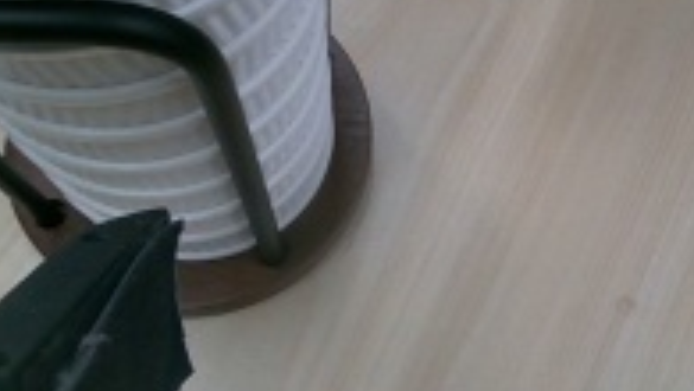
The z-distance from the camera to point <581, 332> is 22.3cm.
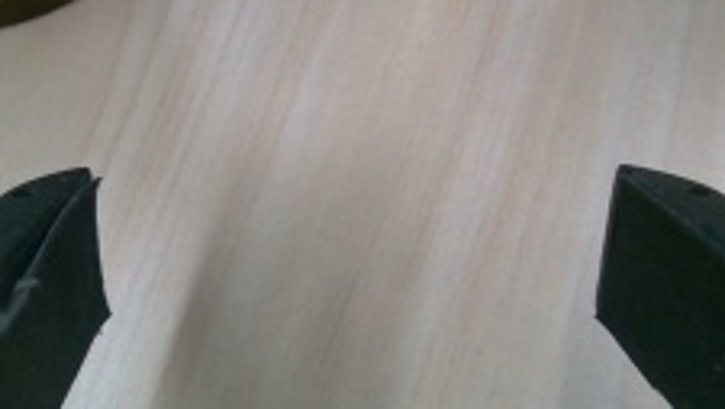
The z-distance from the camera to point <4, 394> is 6.6cm.
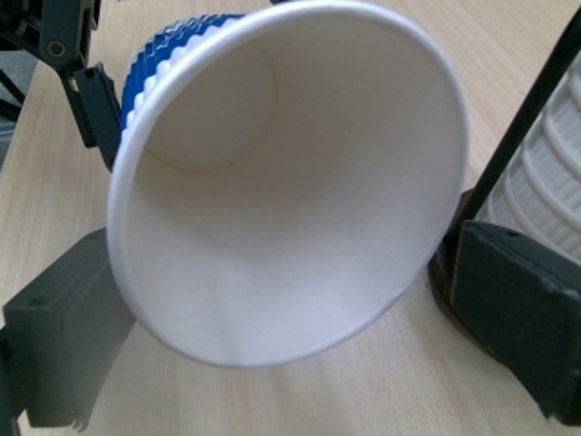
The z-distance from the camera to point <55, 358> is 6.9cm.
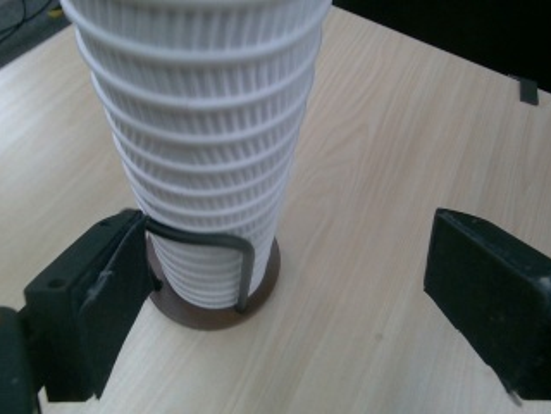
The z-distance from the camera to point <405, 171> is 38.1cm.
